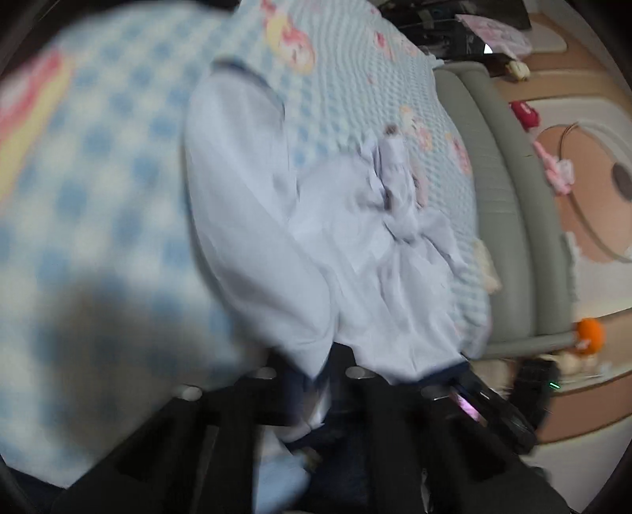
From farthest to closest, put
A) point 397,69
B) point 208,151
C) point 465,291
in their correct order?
point 397,69
point 465,291
point 208,151

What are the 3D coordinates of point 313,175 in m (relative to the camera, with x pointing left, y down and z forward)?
(-0.003, -0.072, 0.193)

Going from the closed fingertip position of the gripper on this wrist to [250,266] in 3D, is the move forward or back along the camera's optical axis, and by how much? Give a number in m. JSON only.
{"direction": "back", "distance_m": 0.024}

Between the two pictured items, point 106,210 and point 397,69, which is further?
point 397,69

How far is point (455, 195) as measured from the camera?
2.079 ft

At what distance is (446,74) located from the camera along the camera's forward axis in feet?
2.991

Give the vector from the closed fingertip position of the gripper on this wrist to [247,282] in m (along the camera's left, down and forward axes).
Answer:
(0.028, -0.026, -0.023)

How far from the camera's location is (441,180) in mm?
557

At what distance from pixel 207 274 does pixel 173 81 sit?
117mm

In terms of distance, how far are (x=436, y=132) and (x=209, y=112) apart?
0.762 m

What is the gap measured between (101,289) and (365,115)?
1.276 feet

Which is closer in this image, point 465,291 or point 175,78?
point 175,78

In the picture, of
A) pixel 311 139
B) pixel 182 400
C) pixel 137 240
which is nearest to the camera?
pixel 182 400

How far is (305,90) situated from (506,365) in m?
0.969

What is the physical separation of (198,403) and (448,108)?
132.0cm

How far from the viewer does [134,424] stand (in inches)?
2.72

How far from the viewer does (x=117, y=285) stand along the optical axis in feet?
0.250

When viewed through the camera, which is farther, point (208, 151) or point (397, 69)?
point (397, 69)

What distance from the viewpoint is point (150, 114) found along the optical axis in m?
0.087

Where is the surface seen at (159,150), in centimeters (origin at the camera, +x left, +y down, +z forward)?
(7.4, -5.5, 9.3)

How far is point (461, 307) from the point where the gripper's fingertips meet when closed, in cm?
42.9

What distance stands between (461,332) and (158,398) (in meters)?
0.513

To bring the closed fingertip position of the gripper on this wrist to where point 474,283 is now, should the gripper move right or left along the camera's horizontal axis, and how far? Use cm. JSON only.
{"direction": "right", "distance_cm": 35.1}

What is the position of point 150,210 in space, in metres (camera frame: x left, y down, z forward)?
(0.072, -0.023, 0.091)

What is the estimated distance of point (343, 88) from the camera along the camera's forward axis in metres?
0.285

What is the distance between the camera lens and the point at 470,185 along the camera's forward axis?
720mm

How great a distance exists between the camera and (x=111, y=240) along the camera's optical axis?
0.247 feet
